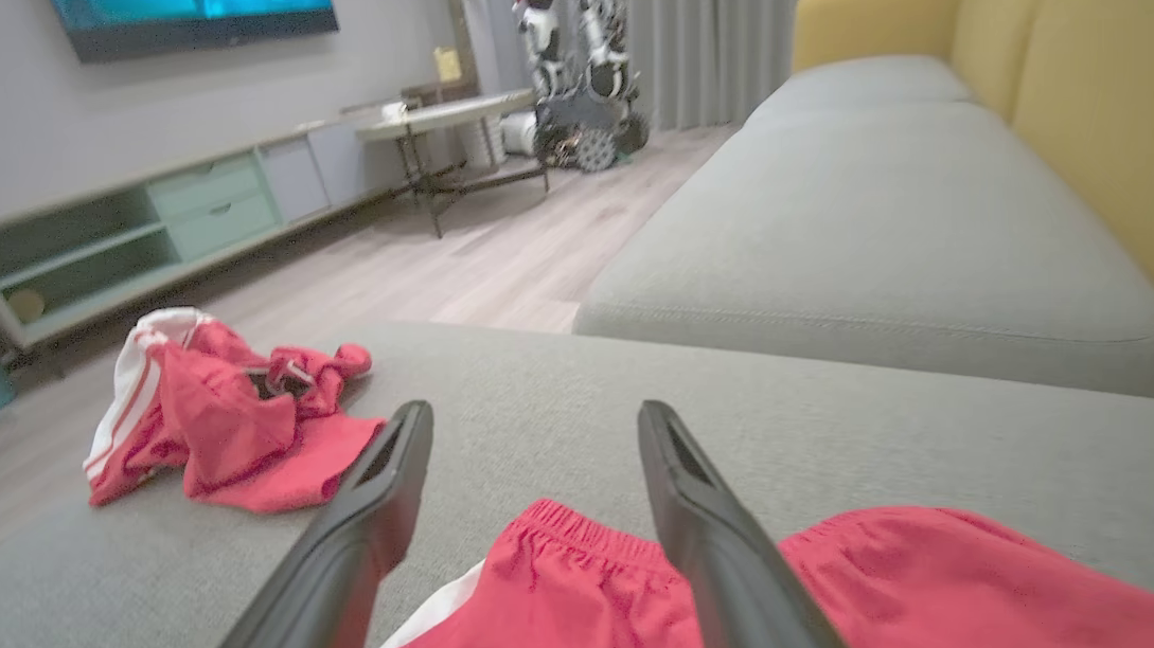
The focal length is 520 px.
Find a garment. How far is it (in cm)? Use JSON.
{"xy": [210, 414], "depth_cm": 33.0}
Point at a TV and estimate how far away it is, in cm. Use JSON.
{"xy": [148, 1], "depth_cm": 185.5}
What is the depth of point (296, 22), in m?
2.364
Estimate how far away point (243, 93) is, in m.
2.250
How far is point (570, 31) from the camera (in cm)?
342.6
